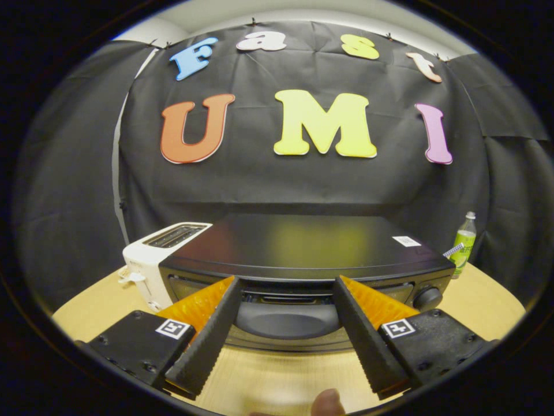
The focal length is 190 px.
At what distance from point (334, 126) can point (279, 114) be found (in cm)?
19.8

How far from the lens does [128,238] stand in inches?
26.87

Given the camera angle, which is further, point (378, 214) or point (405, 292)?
point (378, 214)

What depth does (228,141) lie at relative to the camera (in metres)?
0.595

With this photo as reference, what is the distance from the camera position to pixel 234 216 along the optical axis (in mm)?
347

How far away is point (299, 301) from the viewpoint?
0.457ft

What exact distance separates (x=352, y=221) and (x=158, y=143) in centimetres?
76.7

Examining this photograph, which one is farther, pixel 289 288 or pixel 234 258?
pixel 234 258

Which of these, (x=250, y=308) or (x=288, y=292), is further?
(x=288, y=292)

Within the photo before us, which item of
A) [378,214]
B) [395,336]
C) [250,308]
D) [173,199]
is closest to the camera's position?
[395,336]

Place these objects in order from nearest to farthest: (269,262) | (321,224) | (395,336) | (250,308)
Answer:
1. (395,336)
2. (250,308)
3. (269,262)
4. (321,224)

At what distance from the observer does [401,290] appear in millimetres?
132

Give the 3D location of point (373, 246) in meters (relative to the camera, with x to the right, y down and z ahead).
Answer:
(0.114, 0.052, 0.200)

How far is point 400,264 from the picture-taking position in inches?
5.85

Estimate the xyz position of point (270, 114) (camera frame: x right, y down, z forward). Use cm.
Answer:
(-2.8, -37.2, 58.4)

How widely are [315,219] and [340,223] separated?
1.77 inches

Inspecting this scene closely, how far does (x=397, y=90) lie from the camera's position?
20.48 inches

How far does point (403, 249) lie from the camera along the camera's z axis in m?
0.180

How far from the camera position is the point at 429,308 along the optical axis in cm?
12.0

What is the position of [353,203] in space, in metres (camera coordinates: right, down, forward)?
(0.238, -0.019, 0.558)

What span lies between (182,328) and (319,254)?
0.503 feet

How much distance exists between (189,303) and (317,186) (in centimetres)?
52.9

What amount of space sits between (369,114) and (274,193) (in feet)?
1.602
